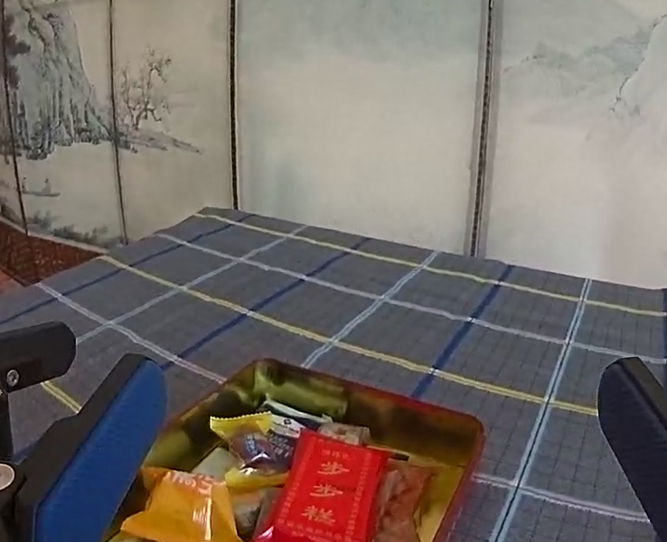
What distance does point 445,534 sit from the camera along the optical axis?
10.33 inches

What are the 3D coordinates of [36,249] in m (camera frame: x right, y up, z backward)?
(-1.026, 0.046, -1.727)

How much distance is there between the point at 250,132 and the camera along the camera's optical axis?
3.444 feet

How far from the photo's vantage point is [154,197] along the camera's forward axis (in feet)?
4.36

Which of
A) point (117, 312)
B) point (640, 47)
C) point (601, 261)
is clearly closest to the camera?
point (117, 312)

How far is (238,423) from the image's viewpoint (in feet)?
1.19

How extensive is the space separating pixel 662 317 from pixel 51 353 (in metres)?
0.60

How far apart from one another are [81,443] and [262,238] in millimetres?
720

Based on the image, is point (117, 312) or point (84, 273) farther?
point (84, 273)

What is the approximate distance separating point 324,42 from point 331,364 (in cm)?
62.7

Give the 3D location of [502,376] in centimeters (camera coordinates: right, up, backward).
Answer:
(14.8, -9.6, -47.3)

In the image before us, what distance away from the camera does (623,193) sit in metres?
0.73

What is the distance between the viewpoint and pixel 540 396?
44.1cm

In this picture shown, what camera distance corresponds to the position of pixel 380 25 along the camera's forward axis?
843 millimetres

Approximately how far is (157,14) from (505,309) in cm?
100.8

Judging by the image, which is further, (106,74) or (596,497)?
(106,74)

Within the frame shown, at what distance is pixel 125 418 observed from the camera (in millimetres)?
95

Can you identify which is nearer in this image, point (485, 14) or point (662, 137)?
point (662, 137)

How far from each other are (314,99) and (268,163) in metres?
0.17

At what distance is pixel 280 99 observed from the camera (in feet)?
3.24

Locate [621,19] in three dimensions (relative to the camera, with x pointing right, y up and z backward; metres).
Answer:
(0.404, 0.347, -0.648)

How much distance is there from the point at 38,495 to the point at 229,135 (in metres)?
1.07

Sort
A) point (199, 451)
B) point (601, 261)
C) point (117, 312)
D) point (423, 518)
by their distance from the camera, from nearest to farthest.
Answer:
point (423, 518), point (199, 451), point (117, 312), point (601, 261)
